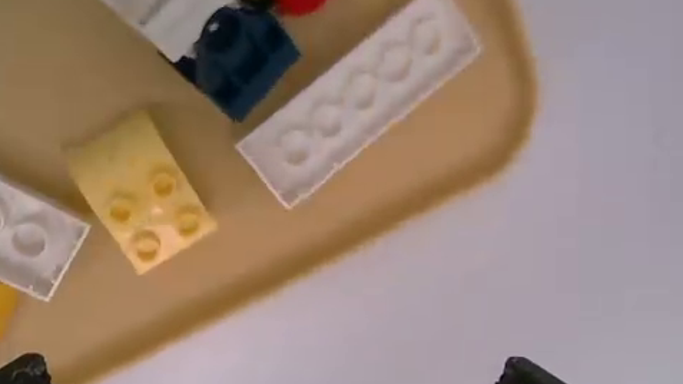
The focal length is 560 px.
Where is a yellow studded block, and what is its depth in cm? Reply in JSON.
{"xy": [125, 171], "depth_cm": 18.9}
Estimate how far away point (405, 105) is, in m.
0.213
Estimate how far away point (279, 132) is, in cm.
20.5
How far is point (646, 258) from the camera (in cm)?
26.7
